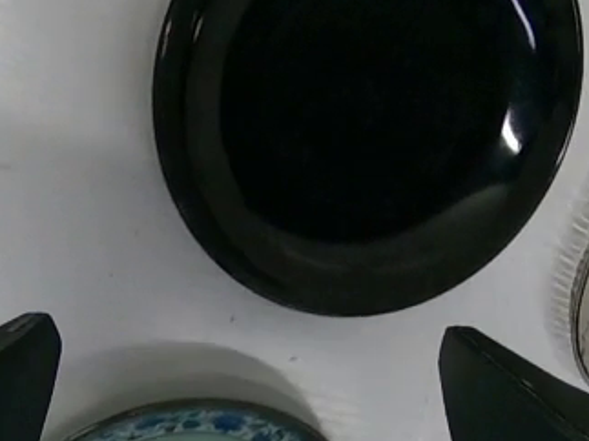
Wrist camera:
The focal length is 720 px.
Q1. left or right: the black plate at (369,84) position relative to gripper in the image?
A1. right

Q2. Would 5.6 cm of travel straight ahead put the fingertips further forward than the black plate at (369,84)?
A2. no

